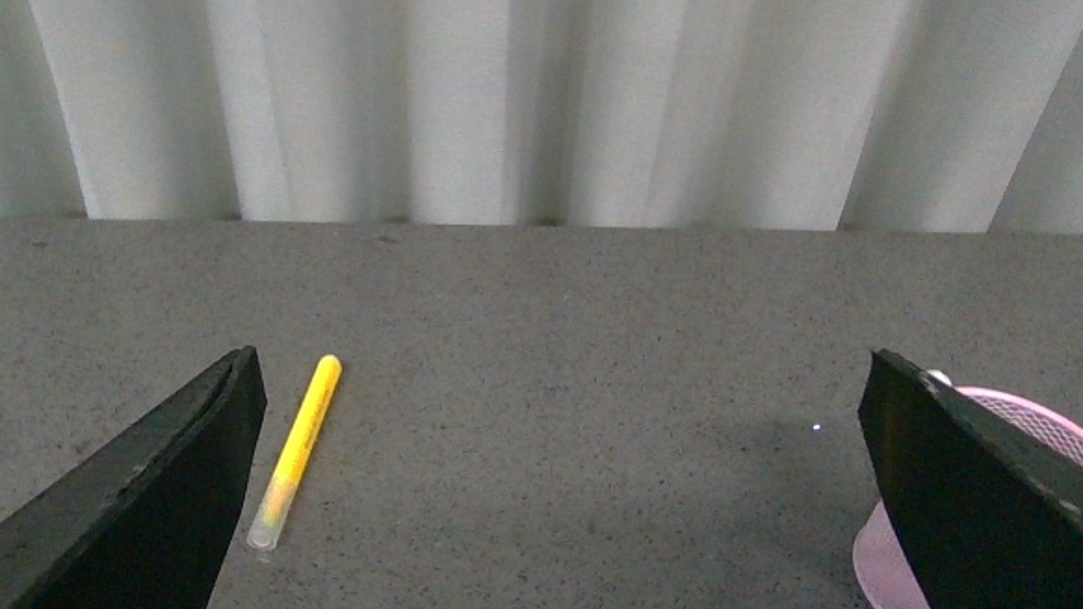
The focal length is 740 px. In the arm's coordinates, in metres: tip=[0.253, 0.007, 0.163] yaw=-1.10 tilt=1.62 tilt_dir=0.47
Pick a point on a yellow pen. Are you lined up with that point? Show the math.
Yellow pen: at (292, 463)
Where the gripper would land if it went straight down: below the picture
Gap right in the picture: about -0.108 m
Gap up in the picture: about 0.223 m
Picture right, in the arm's axes = (cos(yaw), sin(yaw)) = (cos(-1.10), sin(-1.10)) = (0.454, -0.891)
Picture up, in the arm's axes = (-sin(yaw), cos(yaw)) = (0.891, 0.454)
Move = gap right * picture right + gap up * picture up = -0.108 * (0.454, -0.891) + 0.223 * (0.891, 0.454) = (0.150, 0.197) m
Target = tip + move = (0.253, 0.007) + (0.150, 0.197) = (0.403, 0.204) m
Distance to move = sqrt(0.150^2 + 0.197^2) = 0.248 m
Lined up (within 0.02 m)? 0.248 >= 0.02, so no
